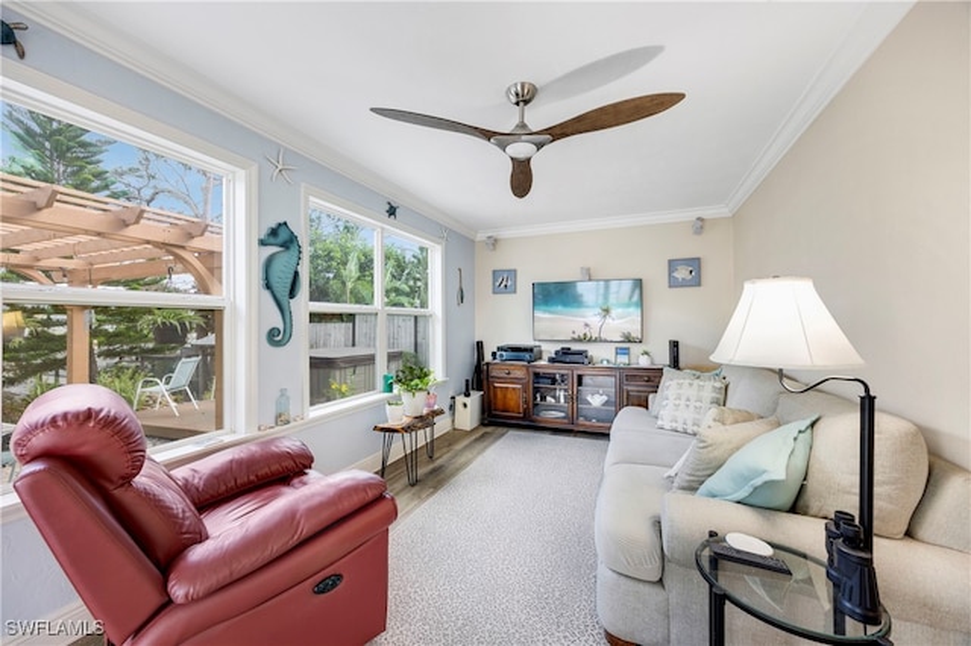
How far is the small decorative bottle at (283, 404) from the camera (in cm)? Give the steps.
Edge pixels: (282, 387), (282, 425)
True size across the view ≈ 25.3 cm
Size in pixels = 425 - 387 = 38 px
Focal length ≈ 370 px
Distance = focal length * true size / size in pixels = 370 * 25.3 / 38 = 246.3 cm
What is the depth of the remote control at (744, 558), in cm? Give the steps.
Edge pixels: (709, 547), (791, 571)
True size across the view ≈ 26.9 cm
Size in pixels = sqrt((791 - 709)^2 + (571 - 547)^2) = 85 px
Distance = focal length * true size / size in pixels = 370 * 26.9 / 85 = 117.1 cm
